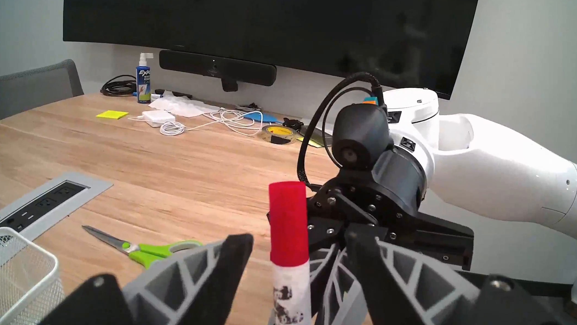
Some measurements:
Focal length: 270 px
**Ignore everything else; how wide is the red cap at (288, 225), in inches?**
That'd be about 0.6 inches.

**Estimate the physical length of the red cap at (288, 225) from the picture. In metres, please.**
I'd guess 0.035 metres.

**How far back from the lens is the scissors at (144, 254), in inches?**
About 12.7 inches from the camera.

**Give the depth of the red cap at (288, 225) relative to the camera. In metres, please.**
The depth is 0.107 metres.

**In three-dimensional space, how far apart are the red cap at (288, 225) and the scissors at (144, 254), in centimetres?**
~30.5 centimetres

